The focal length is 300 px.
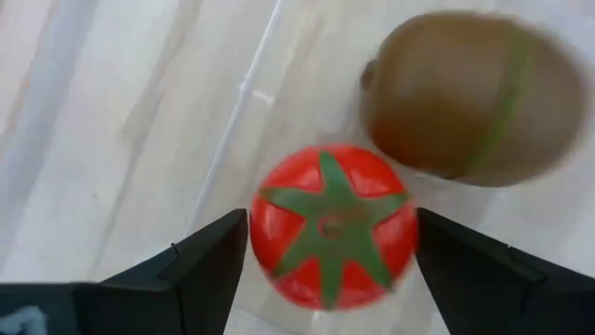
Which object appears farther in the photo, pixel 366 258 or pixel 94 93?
pixel 94 93

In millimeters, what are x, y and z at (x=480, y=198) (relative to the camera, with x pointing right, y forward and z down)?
(77, 126, 13)

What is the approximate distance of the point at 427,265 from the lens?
0.093 meters

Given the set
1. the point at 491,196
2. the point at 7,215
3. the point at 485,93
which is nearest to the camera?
the point at 485,93

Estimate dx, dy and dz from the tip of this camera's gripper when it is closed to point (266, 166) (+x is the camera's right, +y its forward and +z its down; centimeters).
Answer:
(-2.5, 2.6, -1.9)

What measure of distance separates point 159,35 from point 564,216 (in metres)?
0.193

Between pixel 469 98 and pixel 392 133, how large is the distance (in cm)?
2.1

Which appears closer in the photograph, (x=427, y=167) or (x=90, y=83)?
(x=427, y=167)

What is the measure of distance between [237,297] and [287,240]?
0.073 m

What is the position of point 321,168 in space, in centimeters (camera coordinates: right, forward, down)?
(0.6, 8.7, 0.0)

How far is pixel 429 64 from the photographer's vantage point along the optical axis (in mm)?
77

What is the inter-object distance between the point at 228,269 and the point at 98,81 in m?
0.119

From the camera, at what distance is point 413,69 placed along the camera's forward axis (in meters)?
0.078

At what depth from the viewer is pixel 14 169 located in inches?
5.90

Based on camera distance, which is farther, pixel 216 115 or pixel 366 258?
pixel 216 115

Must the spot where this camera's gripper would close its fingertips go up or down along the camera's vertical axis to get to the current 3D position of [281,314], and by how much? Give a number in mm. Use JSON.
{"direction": "down", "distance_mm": 49}

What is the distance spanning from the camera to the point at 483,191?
4.95 inches

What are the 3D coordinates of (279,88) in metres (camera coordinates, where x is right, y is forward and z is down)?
(-0.009, 0.133, -0.035)

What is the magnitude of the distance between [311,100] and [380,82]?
50 millimetres

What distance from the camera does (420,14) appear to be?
0.124m

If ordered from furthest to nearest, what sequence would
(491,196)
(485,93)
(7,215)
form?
(7,215) → (491,196) → (485,93)

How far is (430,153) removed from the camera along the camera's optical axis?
3.41 inches

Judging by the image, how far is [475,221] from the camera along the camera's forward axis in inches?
4.99

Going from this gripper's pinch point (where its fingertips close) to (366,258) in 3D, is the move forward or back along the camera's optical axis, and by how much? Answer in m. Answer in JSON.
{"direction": "back", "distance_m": 0.027}

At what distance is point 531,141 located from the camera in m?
0.079

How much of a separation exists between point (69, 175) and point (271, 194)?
0.394 ft

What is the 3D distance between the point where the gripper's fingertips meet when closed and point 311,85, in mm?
59
